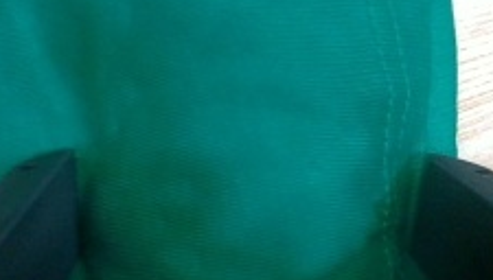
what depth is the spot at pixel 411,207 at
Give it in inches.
About 3.8 inches.
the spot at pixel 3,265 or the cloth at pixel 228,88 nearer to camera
The spot at pixel 3,265.
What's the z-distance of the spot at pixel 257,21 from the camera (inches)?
About 3.8 inches.
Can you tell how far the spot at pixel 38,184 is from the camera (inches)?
About 2.9 inches.
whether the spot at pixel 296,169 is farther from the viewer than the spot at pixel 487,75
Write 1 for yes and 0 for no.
0
